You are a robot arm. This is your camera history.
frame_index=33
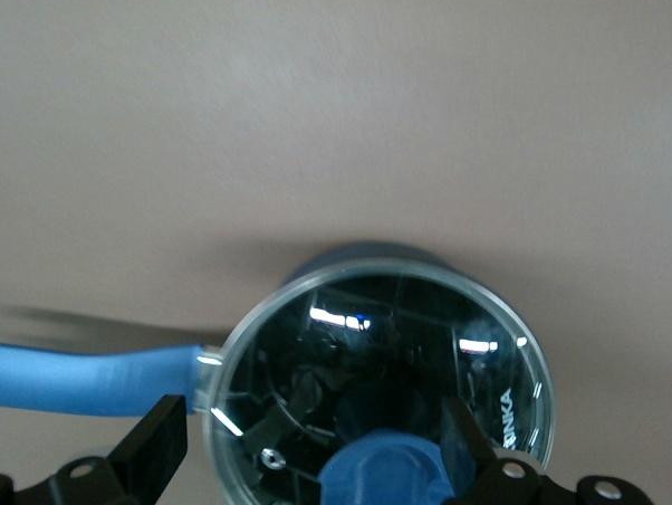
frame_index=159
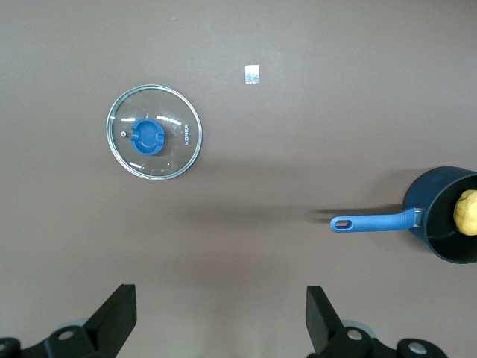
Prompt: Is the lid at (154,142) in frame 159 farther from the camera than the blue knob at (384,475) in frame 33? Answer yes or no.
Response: Yes

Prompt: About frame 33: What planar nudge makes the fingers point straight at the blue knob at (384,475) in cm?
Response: Right: 2.6 cm, down: 2.8 cm

